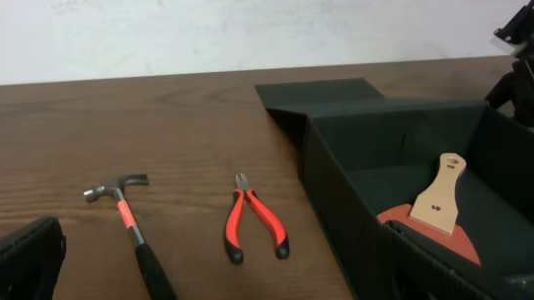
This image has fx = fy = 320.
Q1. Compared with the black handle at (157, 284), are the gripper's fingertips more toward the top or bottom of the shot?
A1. The gripper's fingertips are nearer the top of the shot than the black handle at (157, 284).

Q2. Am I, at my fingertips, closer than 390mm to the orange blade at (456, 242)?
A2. Yes

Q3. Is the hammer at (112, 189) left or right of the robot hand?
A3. Left, as far as I can tell.

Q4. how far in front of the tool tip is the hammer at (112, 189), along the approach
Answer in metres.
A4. Still 0.204m.

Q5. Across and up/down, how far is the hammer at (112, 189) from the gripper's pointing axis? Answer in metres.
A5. It's 0.116m to the left and 0.142m down.

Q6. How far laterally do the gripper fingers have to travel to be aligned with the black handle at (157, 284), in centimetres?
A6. Maybe 4.9cm to the left.

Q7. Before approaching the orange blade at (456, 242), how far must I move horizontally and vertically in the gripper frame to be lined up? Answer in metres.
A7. Move 0.195m to the right and 0.131m down.

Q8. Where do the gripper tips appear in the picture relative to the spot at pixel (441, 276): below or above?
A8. The gripper tips appear above the spot at pixel (441, 276) in the picture.

